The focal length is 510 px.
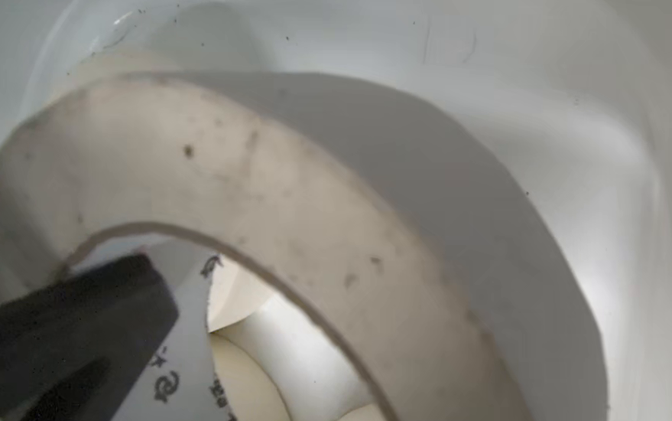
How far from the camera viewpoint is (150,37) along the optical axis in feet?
0.931

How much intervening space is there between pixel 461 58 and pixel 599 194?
74mm

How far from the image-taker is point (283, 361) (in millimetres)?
256

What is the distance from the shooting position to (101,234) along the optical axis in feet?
0.316

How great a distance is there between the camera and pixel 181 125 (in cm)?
7.9

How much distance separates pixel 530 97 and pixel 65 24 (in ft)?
0.769

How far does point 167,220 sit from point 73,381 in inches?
1.60

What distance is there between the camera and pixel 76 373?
4.14 inches

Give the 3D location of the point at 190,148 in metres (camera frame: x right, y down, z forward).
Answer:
(-0.018, -0.007, 0.079)

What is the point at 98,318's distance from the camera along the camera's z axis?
0.099m

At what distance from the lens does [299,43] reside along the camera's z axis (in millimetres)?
242

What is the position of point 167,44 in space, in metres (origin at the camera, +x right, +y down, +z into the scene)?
(-0.073, -0.070, 0.278)

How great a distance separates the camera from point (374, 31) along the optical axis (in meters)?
0.223

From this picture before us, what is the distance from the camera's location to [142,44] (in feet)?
0.940

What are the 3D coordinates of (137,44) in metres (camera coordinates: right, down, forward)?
(-0.088, -0.071, 0.288)
